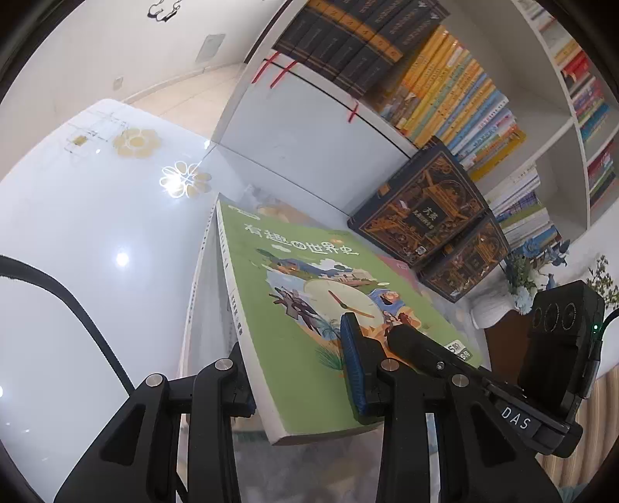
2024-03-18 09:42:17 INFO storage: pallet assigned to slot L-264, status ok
Camera-to-spot at <193, 264> range? Measure in centimetres. Number only.
Answer: 23.0
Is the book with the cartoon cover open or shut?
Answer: shut
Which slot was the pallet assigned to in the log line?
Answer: The pallet was assigned to slot L-264.
Which is closest to the camera between the spot at <258, 327> and the spot at <397, 258>?
Answer: spot at <258, 327>
I need to know if the green book at <310, 310> is closer than 30 centimeters to the camera. Return a boolean.
Answer: true
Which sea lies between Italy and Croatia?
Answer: The Adriatic Sea lies between Italy and Croatia.
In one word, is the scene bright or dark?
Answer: Bright
What's the camera-distance offset of the spot at <506, 322> beyond the spot at <359, 138>? Measure in centimetres. Number only.
Answer: 26.9
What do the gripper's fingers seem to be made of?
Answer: They seem to be made mostly of black plastic.
